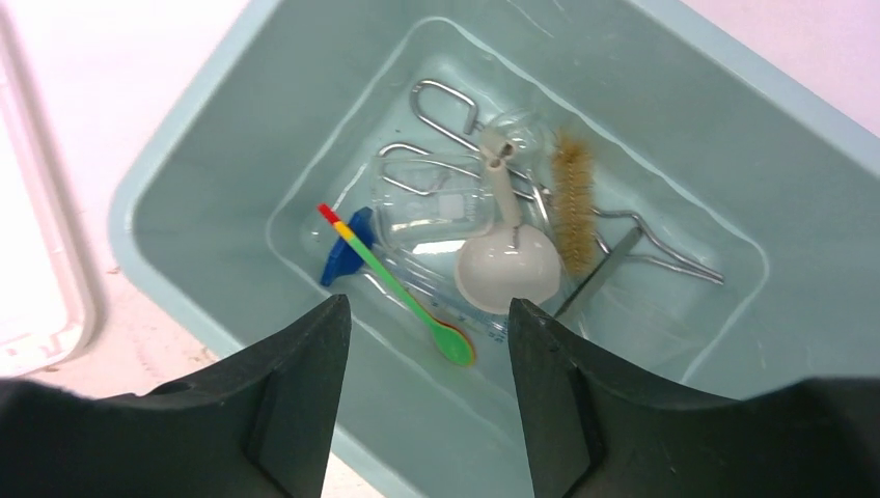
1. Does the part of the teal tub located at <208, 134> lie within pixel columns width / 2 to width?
no
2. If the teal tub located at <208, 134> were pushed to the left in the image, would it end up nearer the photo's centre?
no
